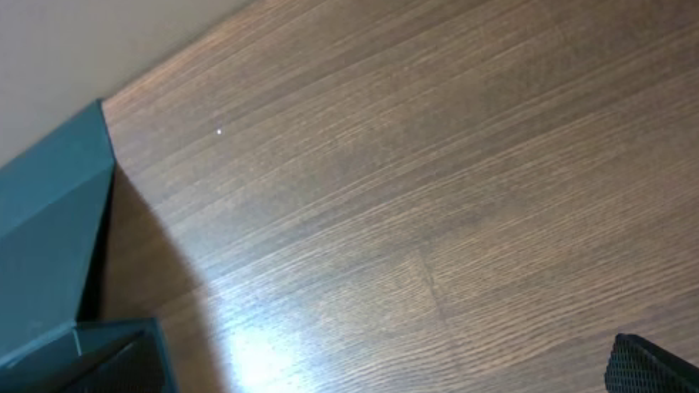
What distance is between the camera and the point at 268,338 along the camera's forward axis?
391 millimetres

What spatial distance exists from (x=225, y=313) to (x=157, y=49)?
0.271 m

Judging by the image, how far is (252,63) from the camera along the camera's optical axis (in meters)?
0.440

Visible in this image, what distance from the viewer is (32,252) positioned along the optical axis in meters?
0.469

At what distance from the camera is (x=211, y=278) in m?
0.421

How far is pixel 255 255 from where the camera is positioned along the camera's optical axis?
40.7 cm

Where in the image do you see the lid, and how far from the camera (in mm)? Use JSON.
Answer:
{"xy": [33, 238], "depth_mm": 486}

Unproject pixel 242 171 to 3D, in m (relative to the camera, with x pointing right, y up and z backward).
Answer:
(-0.095, 0.023, -0.426)

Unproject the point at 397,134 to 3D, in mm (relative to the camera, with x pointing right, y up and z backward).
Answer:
(40, 50, -373)

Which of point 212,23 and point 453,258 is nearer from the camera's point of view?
point 453,258

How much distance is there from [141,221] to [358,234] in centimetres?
22.5

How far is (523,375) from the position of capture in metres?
0.312

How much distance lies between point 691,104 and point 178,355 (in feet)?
1.482

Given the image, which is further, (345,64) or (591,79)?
(345,64)

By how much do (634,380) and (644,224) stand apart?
25.9 cm

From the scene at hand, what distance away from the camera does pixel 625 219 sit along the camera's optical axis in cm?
30.0

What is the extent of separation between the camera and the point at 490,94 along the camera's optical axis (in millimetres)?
349

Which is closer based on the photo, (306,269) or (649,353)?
(649,353)
